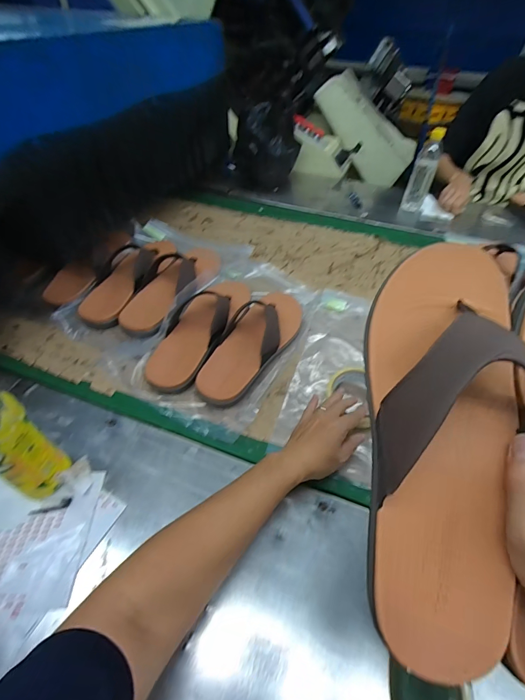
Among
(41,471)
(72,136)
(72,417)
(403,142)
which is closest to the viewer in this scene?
(41,471)

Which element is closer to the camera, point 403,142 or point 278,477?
point 278,477

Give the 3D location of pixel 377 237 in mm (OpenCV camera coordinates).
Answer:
(312, -305, 905)

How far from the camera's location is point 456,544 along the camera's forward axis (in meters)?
0.218

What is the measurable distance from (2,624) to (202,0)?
68.89 inches

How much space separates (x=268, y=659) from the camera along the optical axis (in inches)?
13.30

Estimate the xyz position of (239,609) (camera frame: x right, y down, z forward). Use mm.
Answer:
(-25, 279, 359)

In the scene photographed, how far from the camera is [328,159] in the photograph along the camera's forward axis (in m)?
1.167

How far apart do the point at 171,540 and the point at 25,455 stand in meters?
0.207

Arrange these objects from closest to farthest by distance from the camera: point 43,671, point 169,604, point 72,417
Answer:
point 43,671, point 169,604, point 72,417

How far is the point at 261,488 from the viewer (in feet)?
1.198

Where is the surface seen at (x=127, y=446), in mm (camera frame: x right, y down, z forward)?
(-195, 139, 482)

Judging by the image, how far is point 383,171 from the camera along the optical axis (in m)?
1.276

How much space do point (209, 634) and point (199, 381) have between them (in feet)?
1.021

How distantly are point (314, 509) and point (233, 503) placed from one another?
5.47 inches

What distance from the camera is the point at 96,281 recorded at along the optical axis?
693 millimetres

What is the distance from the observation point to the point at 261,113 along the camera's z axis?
981 mm

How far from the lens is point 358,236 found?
35.94 inches

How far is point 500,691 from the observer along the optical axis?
12.76 inches

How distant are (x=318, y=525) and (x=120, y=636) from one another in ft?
0.812

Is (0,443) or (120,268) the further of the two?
(120,268)

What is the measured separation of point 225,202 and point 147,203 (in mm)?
299
